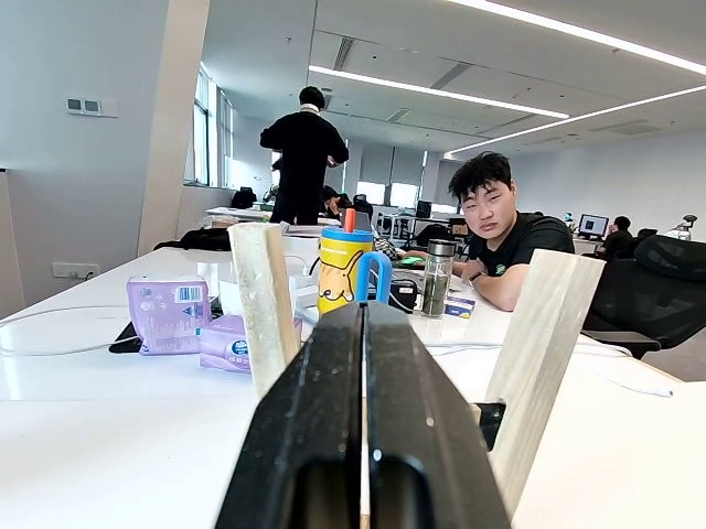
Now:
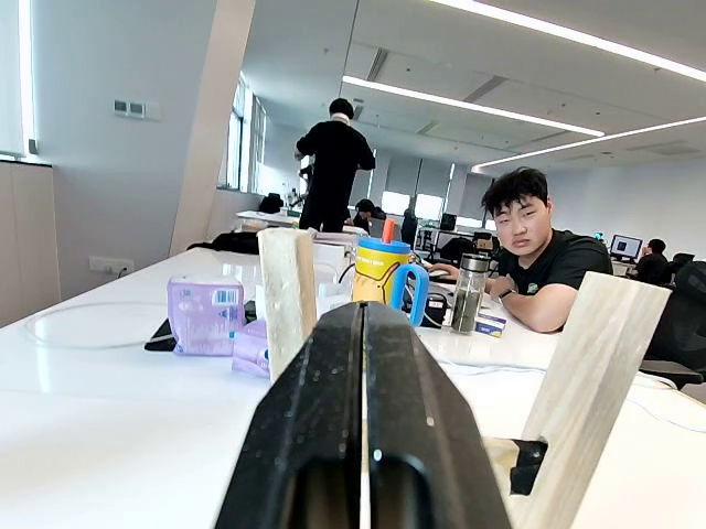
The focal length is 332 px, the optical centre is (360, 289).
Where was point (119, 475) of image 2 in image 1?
[86, 473]
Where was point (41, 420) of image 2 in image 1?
[5, 426]
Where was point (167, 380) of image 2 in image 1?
[133, 380]
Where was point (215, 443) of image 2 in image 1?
[184, 437]
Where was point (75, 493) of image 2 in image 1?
[43, 492]
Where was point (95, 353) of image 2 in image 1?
[58, 358]
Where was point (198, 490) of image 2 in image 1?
[166, 482]
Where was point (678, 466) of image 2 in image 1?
[630, 426]
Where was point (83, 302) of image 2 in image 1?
[44, 309]
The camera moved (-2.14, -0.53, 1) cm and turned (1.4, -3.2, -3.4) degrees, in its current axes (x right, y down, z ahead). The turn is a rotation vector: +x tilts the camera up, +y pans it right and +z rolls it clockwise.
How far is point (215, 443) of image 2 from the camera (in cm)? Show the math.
Match in image 1: (184, 437)
Lens distortion: small
Without the rotation = (184, 437) rotated by (-1.4, 3.2, 3.4) degrees = (197, 432)
Shift in x = 197 - 215 = -18 px
Pixels from centre = 197 - 360 = -163 px
Depth = (focal length × move right - pixels from centre × move ahead) / shift = (332 × (-2.14) - (-163) × 1) / (-18) = (-710.48 - (-163)) / (-18) = -547.48 / (-18) = 30.4 cm
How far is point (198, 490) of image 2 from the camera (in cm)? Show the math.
Match in image 1: (166, 482)
Lens distortion: small
Without the rotation = (166, 482) rotated by (-1.4, 3.2, 3.4) degrees = (177, 476)
Shift in x = 177 - 198 = -21 px
Pixels from centre = 177 - 360 = -183 px
Depth = (focal length × move right - pixels from centre × move ahead) / shift = (332 × (-2.14) - (-183) × 1) / (-21) = (-710.48 - (-183)) / (-21) = -527.48 / (-21) = 25.1 cm
